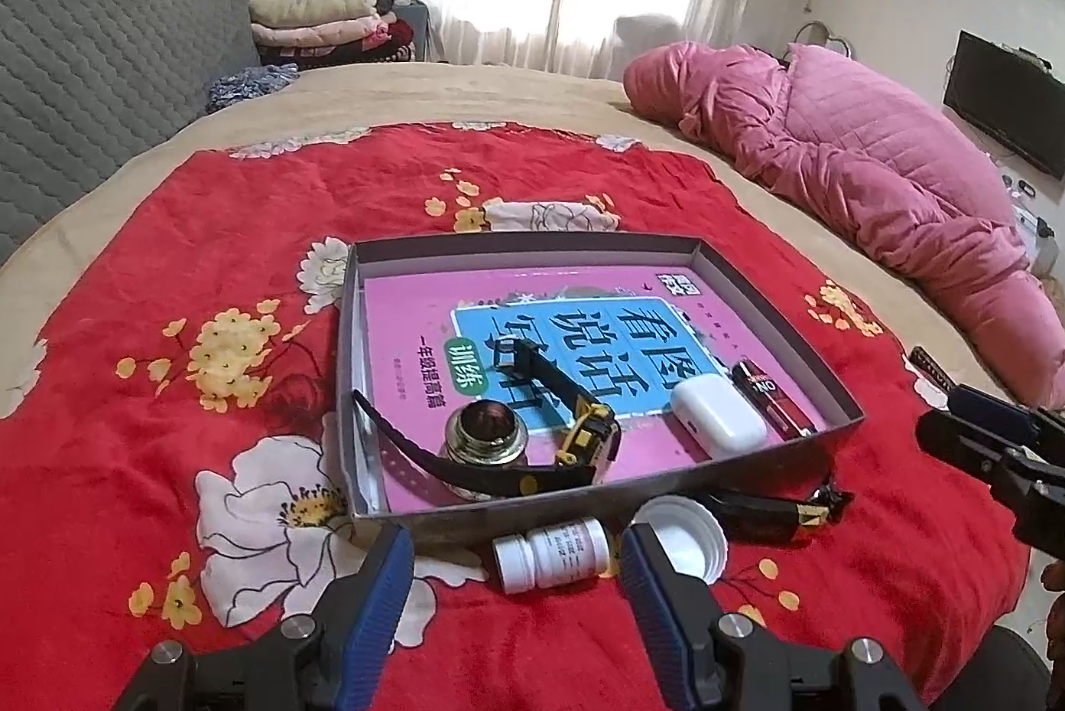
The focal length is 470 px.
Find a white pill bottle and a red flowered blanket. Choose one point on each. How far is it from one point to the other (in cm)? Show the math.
White pill bottle: pixel (565, 552), depth ≈ 18.8 cm
Red flowered blanket: pixel (157, 490), depth ≈ 18.1 cm
Gap across the image ≈ 20.0 cm
Depth gap = 18.8 - 18.1 = 0.7 cm
Total distance = √(gap across the image² + depth gap²) = √(20.0² + 0.7²) = 20.0 cm
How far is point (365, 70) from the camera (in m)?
1.174
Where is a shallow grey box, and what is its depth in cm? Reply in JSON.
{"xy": [774, 470], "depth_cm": 24.4}
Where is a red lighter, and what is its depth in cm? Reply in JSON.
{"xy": [748, 376], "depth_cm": 28.8}
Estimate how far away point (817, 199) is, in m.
0.670
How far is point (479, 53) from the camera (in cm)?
215.7
